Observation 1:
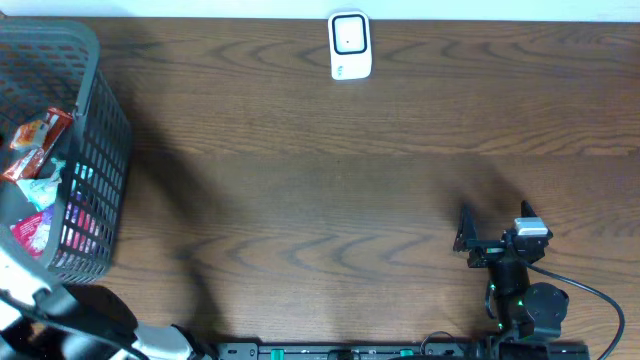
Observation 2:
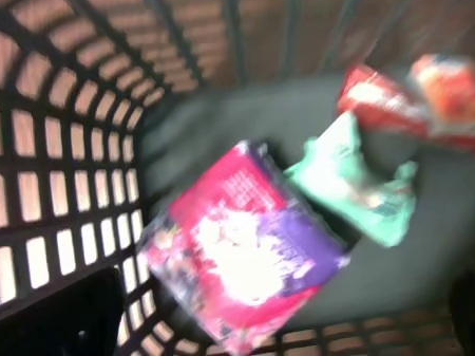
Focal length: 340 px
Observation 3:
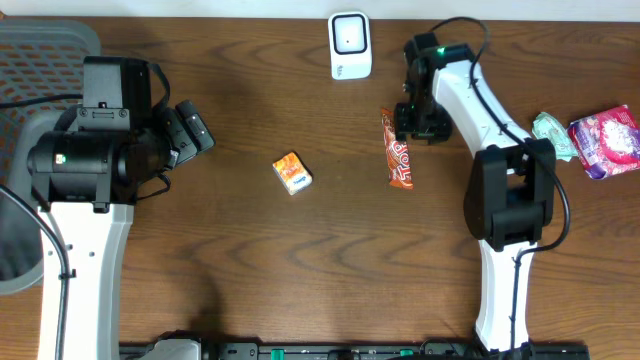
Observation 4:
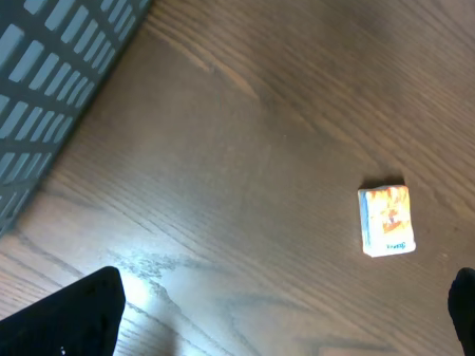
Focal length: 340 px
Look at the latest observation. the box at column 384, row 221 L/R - right
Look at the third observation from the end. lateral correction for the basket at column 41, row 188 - left
